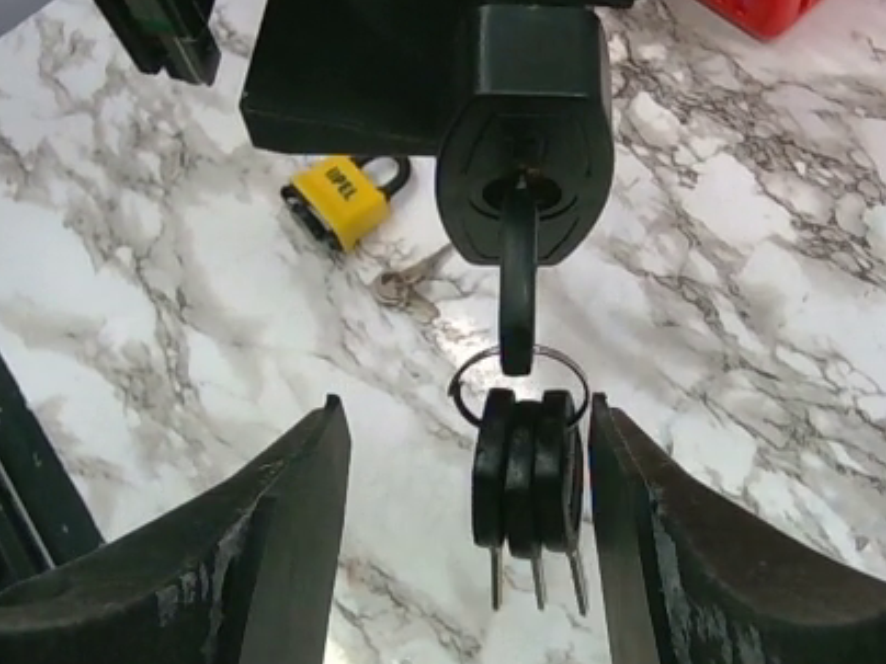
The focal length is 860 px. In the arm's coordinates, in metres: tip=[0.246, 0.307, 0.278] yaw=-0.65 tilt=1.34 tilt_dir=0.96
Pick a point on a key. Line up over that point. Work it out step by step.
Key: pixel (492, 441)
Where the gripper would land: (466, 429)
Offset right in the picture ≈ 0.005 m
Offset up in the picture ≈ -0.003 m
Picture right, in the arm's axes = (cos(yaw), sin(yaw)) = (cos(-0.65), sin(-0.65)) = (0.796, -0.605)
Picture up, in the arm's axes = (-sin(yaw), cos(yaw)) = (0.605, 0.796)
Move = offset right × picture right + offset up × picture up = 0.005 × (0.796, -0.605) + (-0.003) × (0.605, 0.796) = (0.002, -0.005) m
Goal = tip + move = (0.246, 0.307) + (0.002, -0.005) = (0.248, 0.302) m
Distance to move = √(0.002² + (-0.005)²) = 0.005 m
Lined up before moving (within 0.02 m)? 0.005 < 0.02, so yes
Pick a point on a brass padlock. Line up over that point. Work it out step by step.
Brass padlock: pixel (336, 202)
Where the gripper would land: (466, 429)
Offset right in the picture ≈ -0.117 m
Offset up in the picture ≈ 0.212 m
Picture right, in the arm's axes = (cos(yaw), sin(yaw)) = (cos(-0.65), sin(-0.65)) = (0.796, -0.605)
Picture up, in the arm's axes = (-sin(yaw), cos(yaw)) = (0.605, 0.796)
Move = offset right × picture right + offset up × picture up = -0.117 × (0.796, -0.605) + 0.212 × (0.605, 0.796) = (0.035, 0.240) m
Goal = tip + move = (0.246, 0.307) + (0.035, 0.240) = (0.281, 0.547) m
Distance to move = √(0.035² + 0.240²) = 0.243 m
Lined up before moving (within 0.02 m)? 0.243 ≥ 0.02, so no
